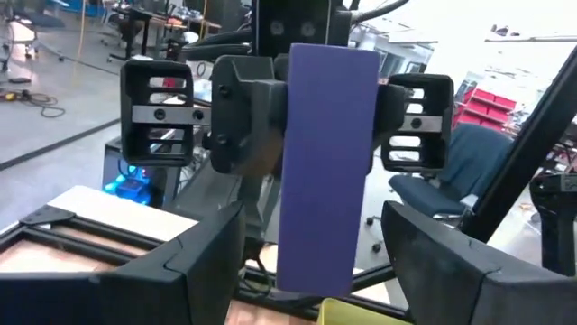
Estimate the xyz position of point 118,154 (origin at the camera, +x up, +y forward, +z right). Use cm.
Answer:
(5.5, 158.1, -93.7)

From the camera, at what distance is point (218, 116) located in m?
0.136

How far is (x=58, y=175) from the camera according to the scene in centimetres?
204.7

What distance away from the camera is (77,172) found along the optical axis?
2145 mm

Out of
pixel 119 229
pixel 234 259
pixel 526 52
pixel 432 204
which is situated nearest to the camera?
pixel 234 259

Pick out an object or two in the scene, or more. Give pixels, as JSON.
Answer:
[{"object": "purple block", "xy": [325, 162]}]

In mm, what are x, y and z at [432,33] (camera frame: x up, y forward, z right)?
(1931, 4271, 2093)

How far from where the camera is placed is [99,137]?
2.703 m

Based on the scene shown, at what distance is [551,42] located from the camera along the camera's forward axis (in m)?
3.835

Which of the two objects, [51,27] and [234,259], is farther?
[51,27]

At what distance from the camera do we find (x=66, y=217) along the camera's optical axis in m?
0.555

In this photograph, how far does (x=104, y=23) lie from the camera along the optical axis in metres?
4.892

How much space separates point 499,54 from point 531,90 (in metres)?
0.684

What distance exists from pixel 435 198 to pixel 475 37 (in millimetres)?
3236

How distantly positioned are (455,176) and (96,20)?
19.256 feet

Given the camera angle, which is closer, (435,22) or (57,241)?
(57,241)

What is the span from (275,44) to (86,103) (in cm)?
392.1

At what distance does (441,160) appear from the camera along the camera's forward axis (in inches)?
6.56
